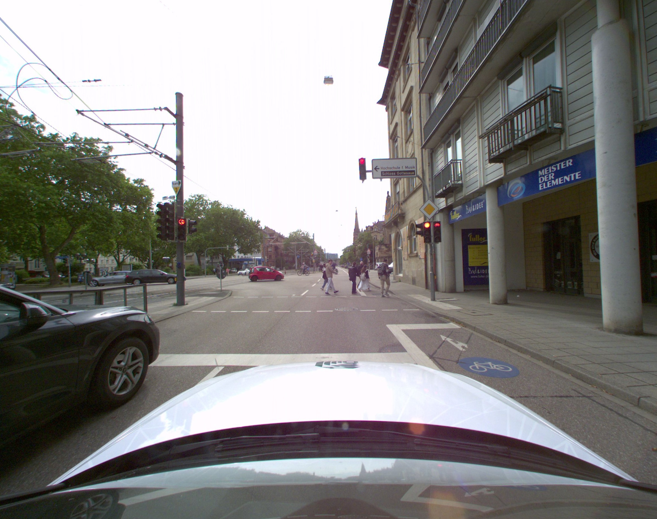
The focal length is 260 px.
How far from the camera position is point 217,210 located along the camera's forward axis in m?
67.3

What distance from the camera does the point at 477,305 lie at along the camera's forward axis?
842 cm

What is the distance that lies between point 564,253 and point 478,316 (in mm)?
7226

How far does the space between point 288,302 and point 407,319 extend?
5111 millimetres

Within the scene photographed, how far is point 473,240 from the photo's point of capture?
12.4 m

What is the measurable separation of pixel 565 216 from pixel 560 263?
2.31m

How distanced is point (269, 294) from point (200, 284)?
13433mm

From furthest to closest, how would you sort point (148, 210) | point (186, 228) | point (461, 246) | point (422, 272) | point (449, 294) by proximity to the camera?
point (148, 210) → point (422, 272) → point (461, 246) → point (449, 294) → point (186, 228)

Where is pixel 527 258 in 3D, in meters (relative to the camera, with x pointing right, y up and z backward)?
(9.26, 0.06, -12.02)

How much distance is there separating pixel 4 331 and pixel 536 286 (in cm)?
1515

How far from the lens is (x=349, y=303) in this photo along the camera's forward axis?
391 inches

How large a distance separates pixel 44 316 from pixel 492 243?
1010 cm

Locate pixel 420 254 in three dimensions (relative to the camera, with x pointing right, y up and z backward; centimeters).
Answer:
(517, 28, -1460)

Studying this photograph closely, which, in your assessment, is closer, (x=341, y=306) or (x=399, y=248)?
(x=341, y=306)

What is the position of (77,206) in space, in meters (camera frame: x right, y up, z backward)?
(-26.38, 5.45, -28.08)

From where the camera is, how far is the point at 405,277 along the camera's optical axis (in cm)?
1803

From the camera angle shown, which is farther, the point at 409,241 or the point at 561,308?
the point at 409,241

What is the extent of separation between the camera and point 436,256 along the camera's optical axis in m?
12.7

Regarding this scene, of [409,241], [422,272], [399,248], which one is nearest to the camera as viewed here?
[422,272]

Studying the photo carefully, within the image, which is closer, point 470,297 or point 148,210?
point 470,297

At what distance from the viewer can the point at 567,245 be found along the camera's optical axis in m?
10.4

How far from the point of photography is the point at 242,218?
7568 cm

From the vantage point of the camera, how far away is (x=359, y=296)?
12.2 metres
